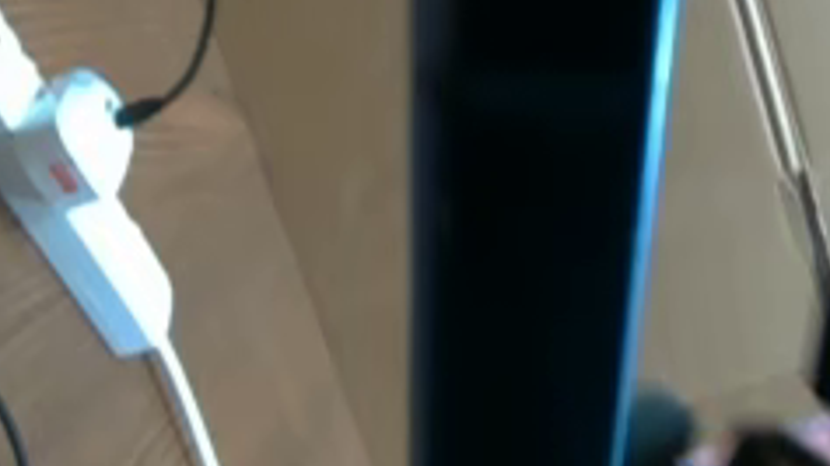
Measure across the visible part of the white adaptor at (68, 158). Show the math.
True span ≈ 6.3 cm
Edges: (9, 201), (118, 124)
Span in the image = √((118 - 9)² + (201 - 124)²) = 133 px
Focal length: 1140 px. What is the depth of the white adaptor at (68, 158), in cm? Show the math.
Depth = focal length × true span / span in the image = 1140 × 6.3 / 133 = 54.0 cm
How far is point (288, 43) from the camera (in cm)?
97.6
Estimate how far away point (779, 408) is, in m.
1.014
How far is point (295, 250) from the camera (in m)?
1.010
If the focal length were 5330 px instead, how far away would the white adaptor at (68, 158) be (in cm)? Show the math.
Depth = focal length × true span / span in the image = 5330 × 6.3 / 133 = 252.5 cm
